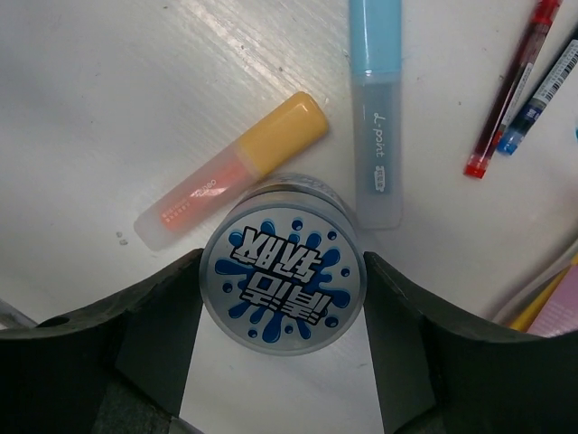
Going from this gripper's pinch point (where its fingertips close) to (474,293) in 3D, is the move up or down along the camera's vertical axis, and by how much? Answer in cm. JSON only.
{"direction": "down", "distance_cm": 2.6}

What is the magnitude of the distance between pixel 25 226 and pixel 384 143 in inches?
8.18

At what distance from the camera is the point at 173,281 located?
0.108m

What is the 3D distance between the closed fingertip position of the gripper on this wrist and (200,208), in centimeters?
6.5

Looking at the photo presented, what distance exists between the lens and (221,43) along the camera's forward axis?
17.6cm

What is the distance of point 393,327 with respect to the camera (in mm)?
73

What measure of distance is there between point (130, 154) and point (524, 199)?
0.214 metres

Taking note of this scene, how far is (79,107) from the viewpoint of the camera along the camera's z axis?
0.612 feet

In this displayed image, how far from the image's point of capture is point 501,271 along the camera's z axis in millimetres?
199

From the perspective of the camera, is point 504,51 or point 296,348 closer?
point 296,348

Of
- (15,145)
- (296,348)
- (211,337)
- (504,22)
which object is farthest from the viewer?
(15,145)

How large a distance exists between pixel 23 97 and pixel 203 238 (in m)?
0.121

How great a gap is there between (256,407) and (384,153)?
179 mm

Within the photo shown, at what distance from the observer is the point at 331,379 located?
0.086m

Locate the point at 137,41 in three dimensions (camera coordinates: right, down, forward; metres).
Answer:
(-0.081, -0.088, 0.178)

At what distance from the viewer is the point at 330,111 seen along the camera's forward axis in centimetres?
18.2

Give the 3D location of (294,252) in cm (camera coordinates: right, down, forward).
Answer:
(-0.1, 1.4, 12.8)

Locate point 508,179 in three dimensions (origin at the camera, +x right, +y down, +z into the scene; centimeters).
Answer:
(11.3, -1.9, 18.7)

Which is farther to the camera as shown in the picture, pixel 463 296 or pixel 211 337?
pixel 463 296

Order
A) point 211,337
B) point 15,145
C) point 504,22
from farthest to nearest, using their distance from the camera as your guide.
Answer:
point 15,145 > point 504,22 > point 211,337

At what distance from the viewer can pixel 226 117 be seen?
7.29 inches

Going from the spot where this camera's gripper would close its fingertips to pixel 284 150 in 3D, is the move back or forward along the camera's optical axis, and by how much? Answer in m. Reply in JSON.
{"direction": "forward", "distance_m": 0.024}

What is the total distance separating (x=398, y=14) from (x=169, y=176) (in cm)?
13.9

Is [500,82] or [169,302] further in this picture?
[500,82]

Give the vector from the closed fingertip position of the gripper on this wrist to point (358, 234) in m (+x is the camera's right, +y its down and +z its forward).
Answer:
(0.040, -0.008, 0.048)

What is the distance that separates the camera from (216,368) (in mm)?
90
